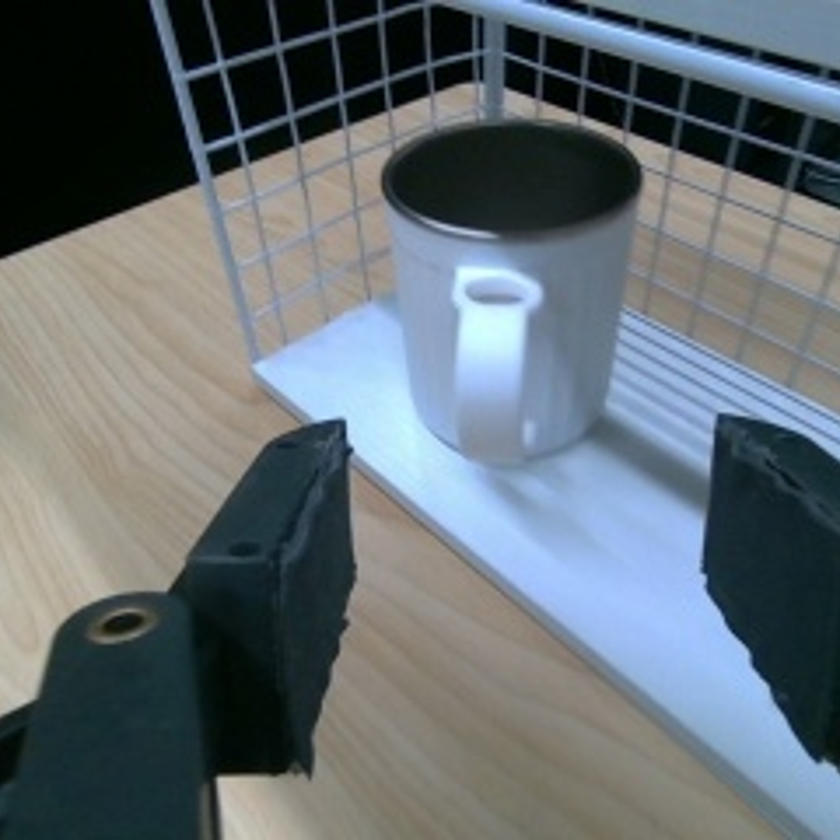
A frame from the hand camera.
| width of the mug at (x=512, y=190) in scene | 7.9 cm |
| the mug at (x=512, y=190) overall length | 12.7 cm |
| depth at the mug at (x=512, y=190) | 29.8 cm |
